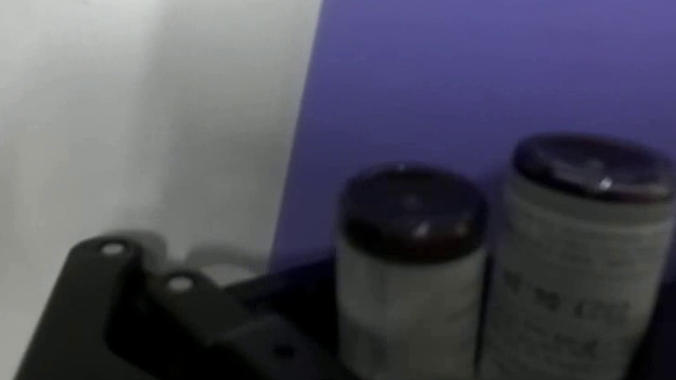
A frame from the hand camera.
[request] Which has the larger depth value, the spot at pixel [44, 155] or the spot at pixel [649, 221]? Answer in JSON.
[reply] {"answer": "spot at pixel [44, 155]"}
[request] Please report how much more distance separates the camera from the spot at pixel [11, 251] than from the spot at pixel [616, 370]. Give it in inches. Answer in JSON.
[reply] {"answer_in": 1.7}
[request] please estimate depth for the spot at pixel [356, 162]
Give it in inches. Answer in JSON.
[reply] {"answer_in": 5.5}
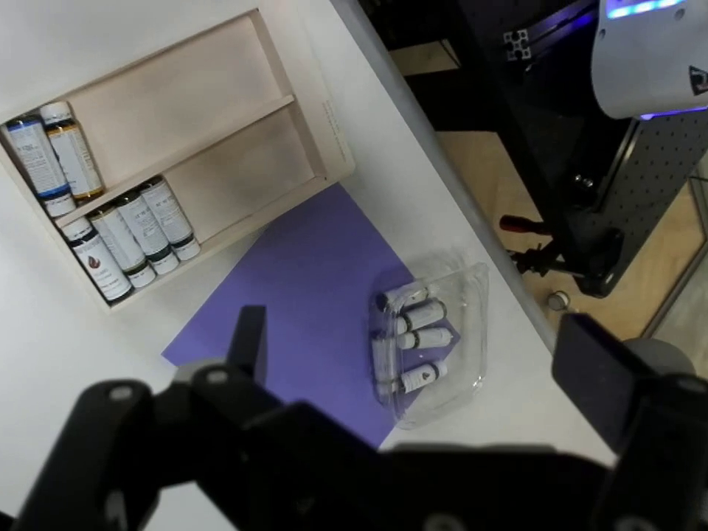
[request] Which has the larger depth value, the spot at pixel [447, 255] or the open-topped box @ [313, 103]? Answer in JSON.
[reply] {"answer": "spot at pixel [447, 255]"}
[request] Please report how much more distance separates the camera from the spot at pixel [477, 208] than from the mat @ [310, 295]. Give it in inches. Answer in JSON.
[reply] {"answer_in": 5.3}
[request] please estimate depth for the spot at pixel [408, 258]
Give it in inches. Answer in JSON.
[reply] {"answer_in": 26.6}
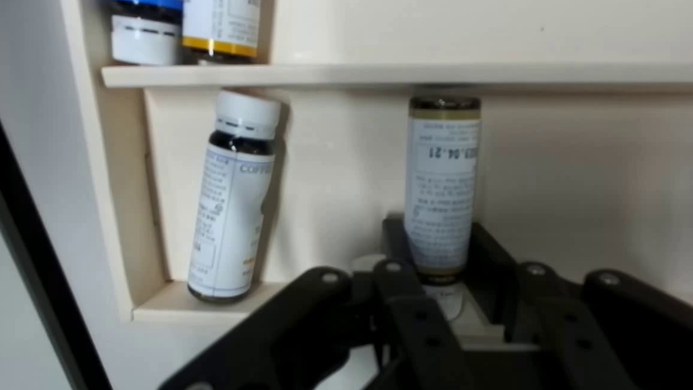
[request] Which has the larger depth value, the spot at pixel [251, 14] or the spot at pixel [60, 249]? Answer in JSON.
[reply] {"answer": "spot at pixel [60, 249]"}
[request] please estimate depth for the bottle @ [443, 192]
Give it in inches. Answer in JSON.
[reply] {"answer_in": 5.6}
